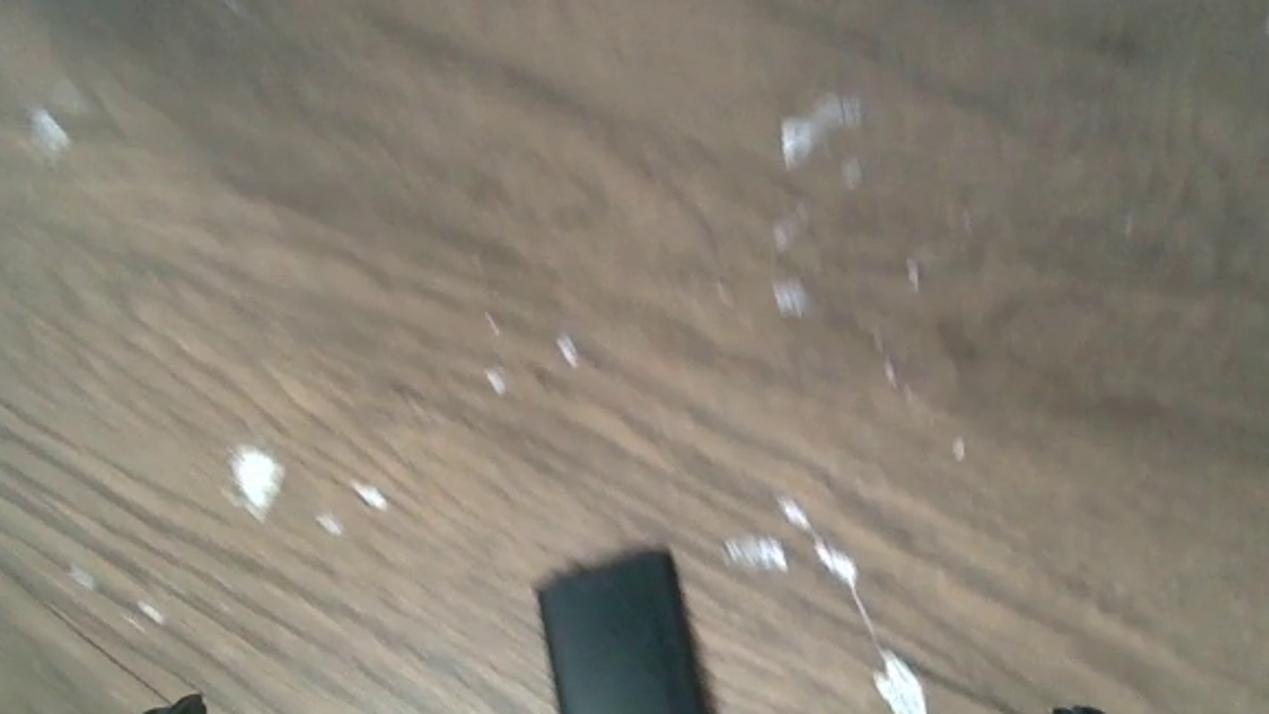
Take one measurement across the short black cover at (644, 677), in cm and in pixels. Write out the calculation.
Physical size ≈ 3.8 cm
Opposite edges: (557, 695), (695, 667)
Size in pixels = √((695 - 557)² + (695 - 667)²) = 141 px
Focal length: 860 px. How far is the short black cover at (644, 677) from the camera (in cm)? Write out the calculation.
Depth = focal length · physical size / size in pixels = 860 · 3.8 / 141 = 23.2 cm
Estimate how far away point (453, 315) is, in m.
0.255
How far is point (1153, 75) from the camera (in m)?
0.204
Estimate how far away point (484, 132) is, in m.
0.258
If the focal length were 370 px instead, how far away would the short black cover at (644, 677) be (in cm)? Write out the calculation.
Depth = focal length · physical size / size in pixels = 370 · 3.8 / 141 = 10.0 cm
